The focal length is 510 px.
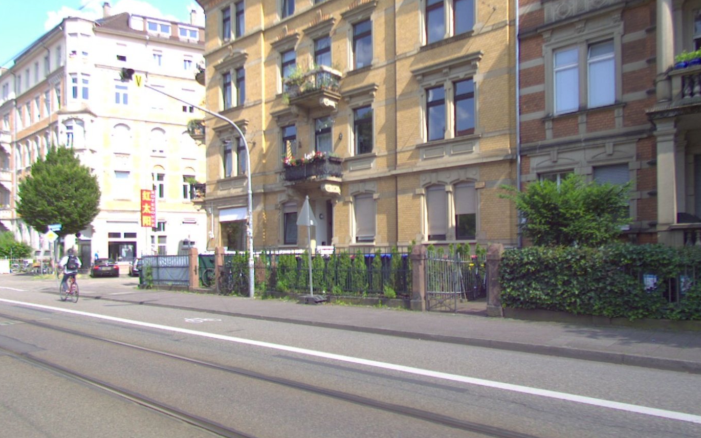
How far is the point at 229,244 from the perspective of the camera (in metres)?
31.2

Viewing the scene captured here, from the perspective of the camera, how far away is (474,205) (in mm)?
18194

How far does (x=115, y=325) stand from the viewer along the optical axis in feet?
37.0

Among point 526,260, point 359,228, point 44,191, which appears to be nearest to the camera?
point 526,260

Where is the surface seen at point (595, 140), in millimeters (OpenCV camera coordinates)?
(7370, -2280, 15526)

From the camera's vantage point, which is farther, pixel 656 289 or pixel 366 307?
pixel 366 307

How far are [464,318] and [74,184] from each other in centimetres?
3276

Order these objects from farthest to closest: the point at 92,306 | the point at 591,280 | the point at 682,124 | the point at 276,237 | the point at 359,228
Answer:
the point at 276,237 → the point at 359,228 → the point at 92,306 → the point at 682,124 → the point at 591,280

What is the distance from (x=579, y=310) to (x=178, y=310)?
34.8 feet

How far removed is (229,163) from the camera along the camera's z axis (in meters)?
28.2

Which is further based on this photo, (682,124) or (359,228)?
(359,228)

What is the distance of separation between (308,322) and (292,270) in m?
4.68

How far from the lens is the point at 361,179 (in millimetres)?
21325

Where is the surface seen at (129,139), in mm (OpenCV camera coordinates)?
(-18688, -6484, 43304)

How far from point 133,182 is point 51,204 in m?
8.99

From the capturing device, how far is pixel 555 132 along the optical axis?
1638cm

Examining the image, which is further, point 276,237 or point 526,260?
point 276,237

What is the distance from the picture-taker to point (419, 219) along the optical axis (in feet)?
63.7

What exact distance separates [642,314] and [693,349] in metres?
1.90

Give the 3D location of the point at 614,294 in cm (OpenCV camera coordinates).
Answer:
(490, 137, 947)

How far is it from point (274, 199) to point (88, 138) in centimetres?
2414

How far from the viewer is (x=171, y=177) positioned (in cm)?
4474

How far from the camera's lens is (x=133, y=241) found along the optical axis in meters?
48.2
